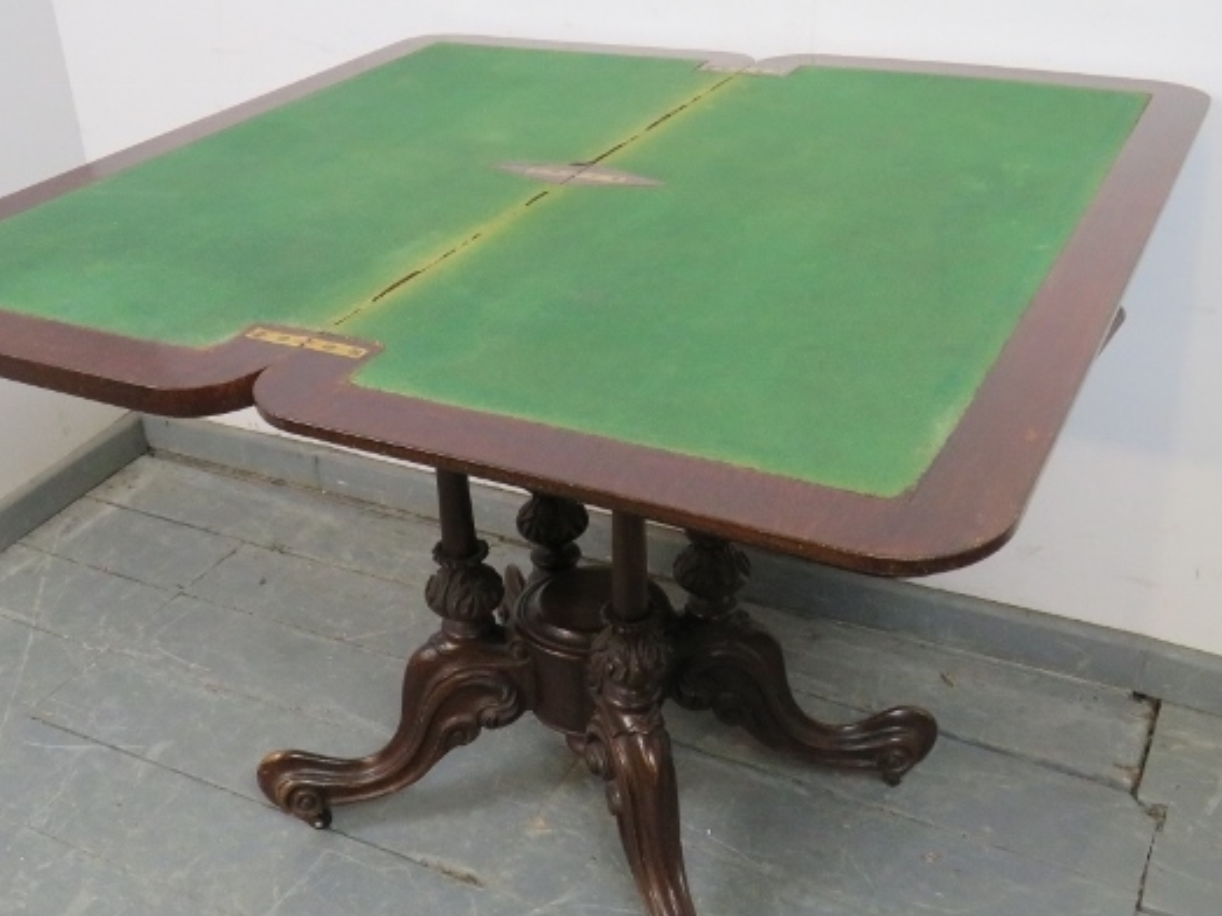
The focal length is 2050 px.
est. distance the carved pedestal base at (599, 704) to the spot at pixel (571, 583): 0.18 meters
lens-to-carved pedestal base distance: 1.85 meters
viewer distance to the spot at pixel (169, 819): 2.08 meters
